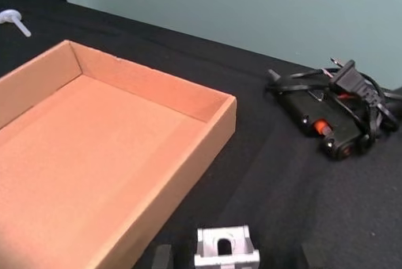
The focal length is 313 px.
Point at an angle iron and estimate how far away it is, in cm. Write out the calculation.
Pixel: (228, 258)
Edges: (193, 261), (259, 256)
Apparent size = √((259 − 193)² + (261 − 256)²) = 66 px
Actual size ≈ 3.6 cm
Distance from the camera = focal length × actual size ÷ apparent size = 313 × 3.6 ÷ 66 = 17.1 cm
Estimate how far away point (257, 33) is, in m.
0.684
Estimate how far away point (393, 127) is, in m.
0.259
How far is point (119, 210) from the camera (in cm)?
23.1
